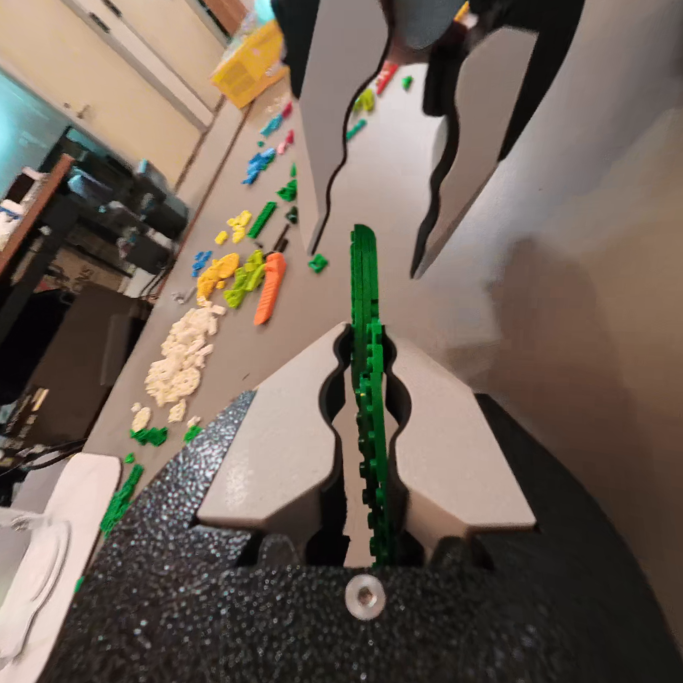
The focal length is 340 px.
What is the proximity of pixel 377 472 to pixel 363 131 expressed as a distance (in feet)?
1.166

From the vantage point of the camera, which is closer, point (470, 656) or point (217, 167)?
point (470, 656)

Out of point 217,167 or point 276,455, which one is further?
point 217,167

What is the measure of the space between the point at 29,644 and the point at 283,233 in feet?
1.484

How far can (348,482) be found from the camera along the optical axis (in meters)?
0.186

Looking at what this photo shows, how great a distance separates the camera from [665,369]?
0.121 meters

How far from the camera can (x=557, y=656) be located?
1.58 inches

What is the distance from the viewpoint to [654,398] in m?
0.119

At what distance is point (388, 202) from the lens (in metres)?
0.275

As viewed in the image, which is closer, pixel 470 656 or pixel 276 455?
pixel 470 656

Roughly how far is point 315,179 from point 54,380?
0.579 m

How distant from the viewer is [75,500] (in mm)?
389

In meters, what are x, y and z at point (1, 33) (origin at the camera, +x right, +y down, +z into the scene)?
(-2.742, -2.491, 3.092)

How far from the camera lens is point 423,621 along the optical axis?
0.044 m

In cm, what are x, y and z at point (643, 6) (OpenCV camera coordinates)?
(17.9, -19.7, 20.1)

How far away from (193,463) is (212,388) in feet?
0.854

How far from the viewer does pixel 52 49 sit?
3324mm

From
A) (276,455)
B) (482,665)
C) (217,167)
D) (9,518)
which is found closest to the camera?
(482,665)

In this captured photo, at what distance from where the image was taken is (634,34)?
0.646ft

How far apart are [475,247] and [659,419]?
4.96 inches

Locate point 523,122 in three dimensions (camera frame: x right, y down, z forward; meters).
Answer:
(0.073, -0.087, 0.137)

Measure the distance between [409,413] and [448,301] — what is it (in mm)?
128

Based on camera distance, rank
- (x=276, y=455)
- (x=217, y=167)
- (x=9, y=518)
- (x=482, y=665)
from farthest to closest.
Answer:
(x=217, y=167)
(x=9, y=518)
(x=276, y=455)
(x=482, y=665)
